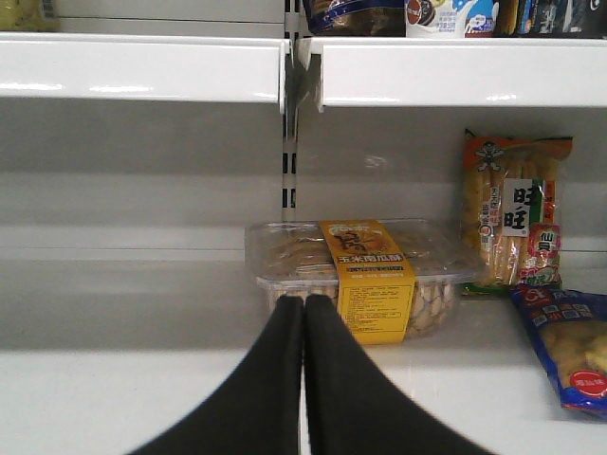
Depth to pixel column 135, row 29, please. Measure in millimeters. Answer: 557 millimeters from the camera.
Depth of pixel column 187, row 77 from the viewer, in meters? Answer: The camera is 0.237 meters from pixel column 187, row 77.
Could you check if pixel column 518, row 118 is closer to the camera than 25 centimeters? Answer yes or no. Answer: No.
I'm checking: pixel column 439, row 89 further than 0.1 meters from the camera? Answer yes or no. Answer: Yes.
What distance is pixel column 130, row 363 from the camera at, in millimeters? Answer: The camera is 455 millimeters from pixel column 130, row 363.
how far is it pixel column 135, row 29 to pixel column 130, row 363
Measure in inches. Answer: Around 14.9 inches.
